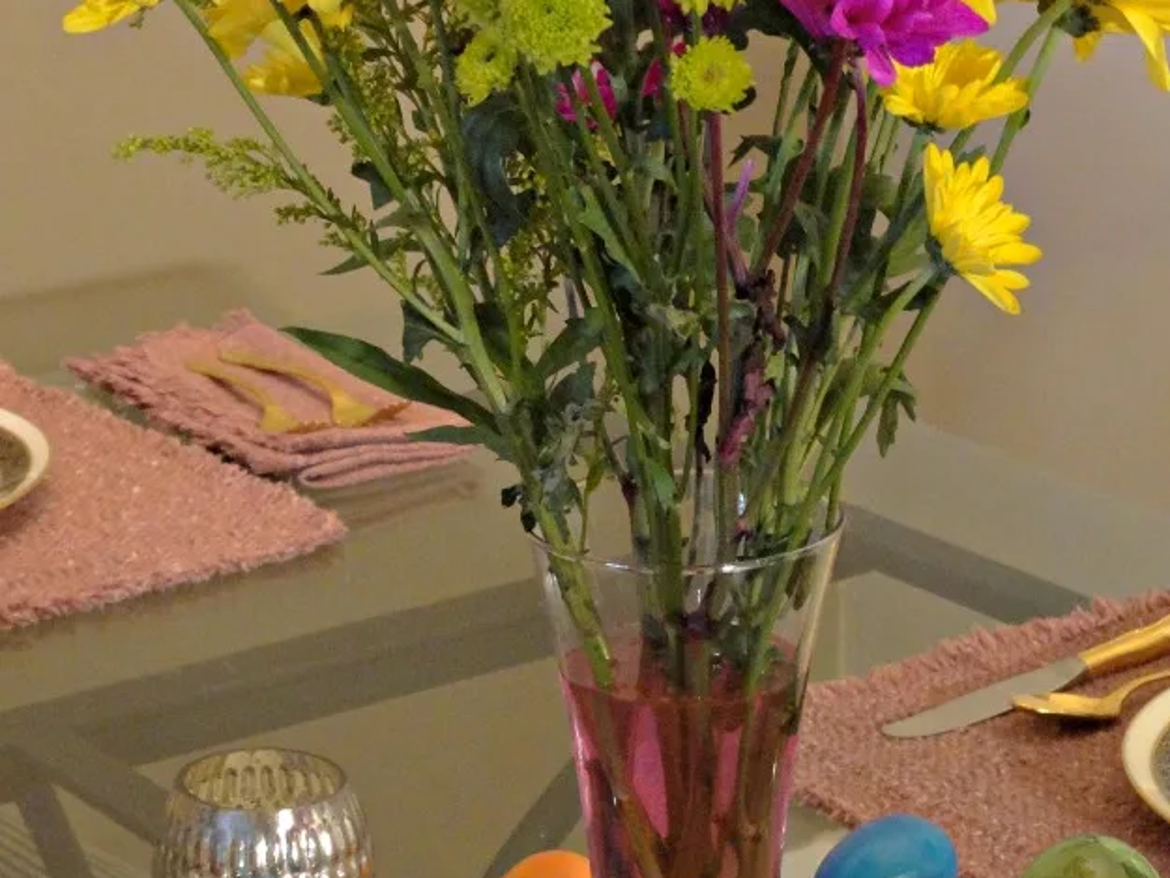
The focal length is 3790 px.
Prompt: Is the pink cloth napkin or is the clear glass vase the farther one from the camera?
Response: The pink cloth napkin

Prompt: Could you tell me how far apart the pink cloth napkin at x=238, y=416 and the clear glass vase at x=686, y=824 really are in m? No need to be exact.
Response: 0.9m

